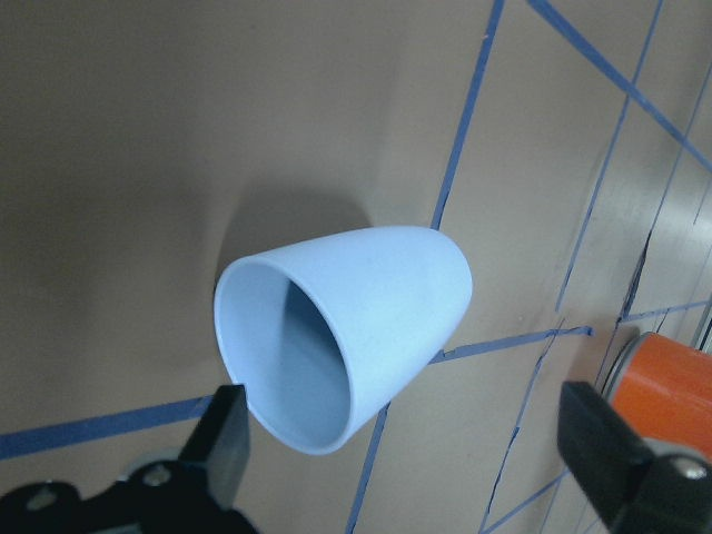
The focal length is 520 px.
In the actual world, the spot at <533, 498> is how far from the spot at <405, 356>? ~23.0 in
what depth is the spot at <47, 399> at ~7.3 in
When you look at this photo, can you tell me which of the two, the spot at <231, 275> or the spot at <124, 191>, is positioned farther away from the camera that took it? the spot at <231, 275>
